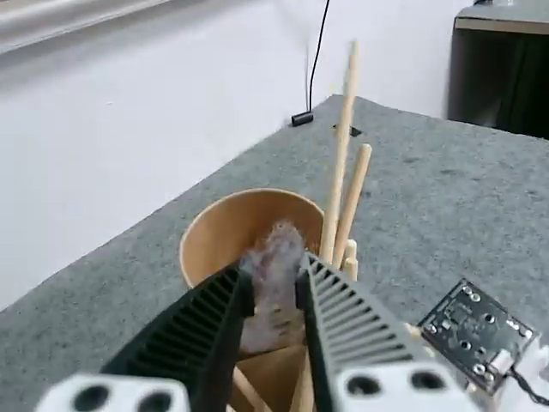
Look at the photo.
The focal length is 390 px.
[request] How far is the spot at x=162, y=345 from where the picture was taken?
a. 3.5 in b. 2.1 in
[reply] a
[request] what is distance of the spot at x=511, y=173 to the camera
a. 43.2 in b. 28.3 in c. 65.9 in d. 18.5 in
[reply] d
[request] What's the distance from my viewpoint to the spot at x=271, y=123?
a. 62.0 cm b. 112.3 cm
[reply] a
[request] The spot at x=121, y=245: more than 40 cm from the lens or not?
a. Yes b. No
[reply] a
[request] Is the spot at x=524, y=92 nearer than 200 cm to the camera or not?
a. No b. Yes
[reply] b
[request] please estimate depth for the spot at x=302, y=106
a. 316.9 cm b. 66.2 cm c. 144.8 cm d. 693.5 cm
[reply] b
